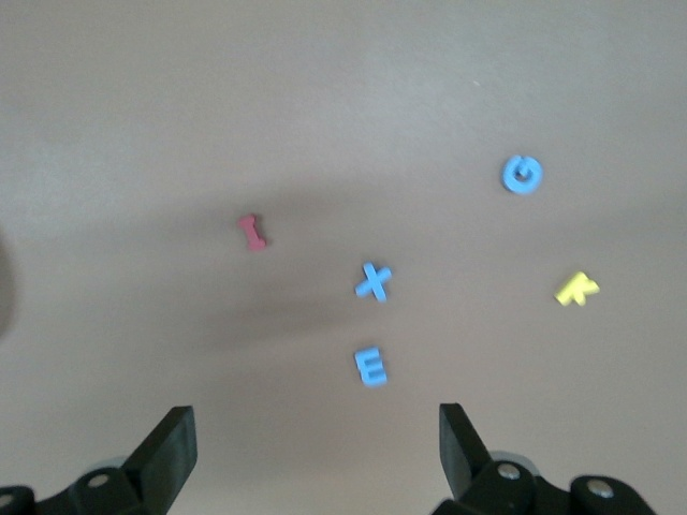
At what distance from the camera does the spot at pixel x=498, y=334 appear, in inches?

15.2 in

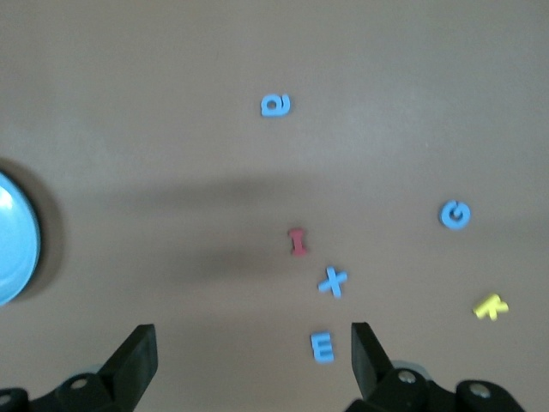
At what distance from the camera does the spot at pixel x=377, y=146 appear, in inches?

15.0 in

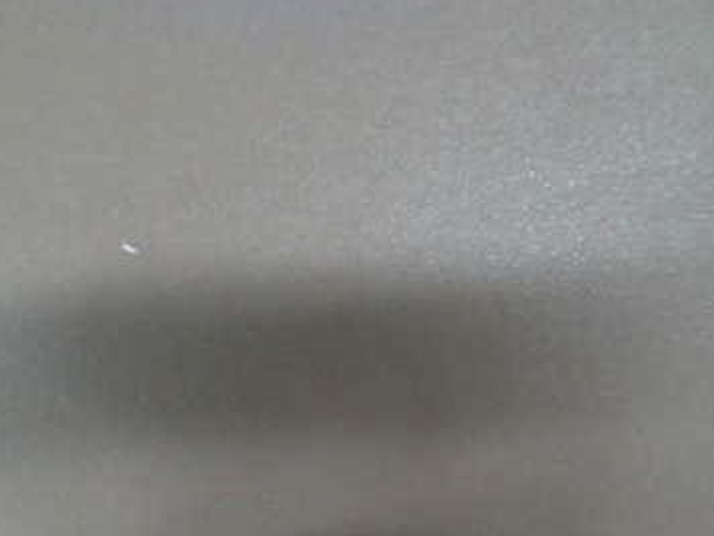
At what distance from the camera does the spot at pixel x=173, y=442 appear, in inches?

5.5 in

